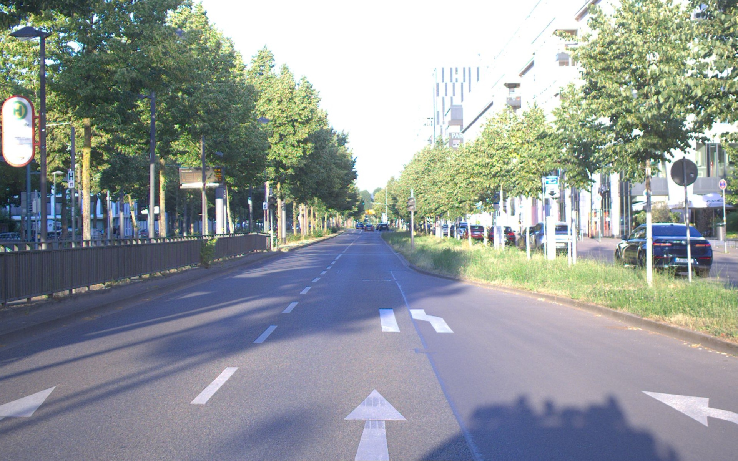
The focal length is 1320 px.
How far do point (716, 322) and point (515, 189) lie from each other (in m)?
39.0

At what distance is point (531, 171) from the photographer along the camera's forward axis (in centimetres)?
4835

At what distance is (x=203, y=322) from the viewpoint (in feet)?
68.8

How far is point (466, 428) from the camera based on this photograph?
1022 centimetres

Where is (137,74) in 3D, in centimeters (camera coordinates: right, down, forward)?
(-445, -293, 2565)

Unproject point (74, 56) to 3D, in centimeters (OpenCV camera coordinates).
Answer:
(-592, -341, 2669)

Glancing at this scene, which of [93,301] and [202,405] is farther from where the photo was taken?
[93,301]

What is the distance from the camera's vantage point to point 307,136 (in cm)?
7494

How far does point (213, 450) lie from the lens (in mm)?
9101

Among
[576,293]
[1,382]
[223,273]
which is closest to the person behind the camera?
[1,382]

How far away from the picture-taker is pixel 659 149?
26629 mm

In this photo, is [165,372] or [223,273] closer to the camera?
[165,372]

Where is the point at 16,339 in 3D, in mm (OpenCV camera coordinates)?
(-4376, 1411, 16458)

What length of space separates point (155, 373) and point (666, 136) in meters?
15.6

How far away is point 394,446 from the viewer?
30.7 feet

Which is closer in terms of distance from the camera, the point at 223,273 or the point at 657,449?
the point at 657,449

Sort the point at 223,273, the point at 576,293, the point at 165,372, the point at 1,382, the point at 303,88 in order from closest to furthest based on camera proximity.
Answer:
the point at 1,382, the point at 165,372, the point at 576,293, the point at 223,273, the point at 303,88

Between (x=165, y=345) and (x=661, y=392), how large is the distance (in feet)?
22.6

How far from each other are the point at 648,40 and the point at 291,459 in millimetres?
19656

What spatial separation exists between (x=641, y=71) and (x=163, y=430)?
19161 millimetres

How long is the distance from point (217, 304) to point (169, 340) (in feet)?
24.6

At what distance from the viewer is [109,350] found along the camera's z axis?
53.0 feet

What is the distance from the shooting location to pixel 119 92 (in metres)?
27.0
